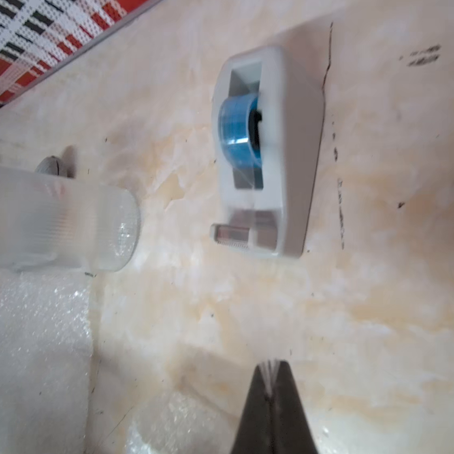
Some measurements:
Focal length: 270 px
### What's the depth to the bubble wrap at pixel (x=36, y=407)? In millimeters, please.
350 mm.

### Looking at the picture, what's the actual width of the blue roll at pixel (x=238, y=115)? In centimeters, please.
Close to 2.2 cm.

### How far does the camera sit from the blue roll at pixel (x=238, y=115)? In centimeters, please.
15.0 cm, roughly.

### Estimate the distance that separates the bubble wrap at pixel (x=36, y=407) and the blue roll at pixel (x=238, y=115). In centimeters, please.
About 43.8 cm apart.

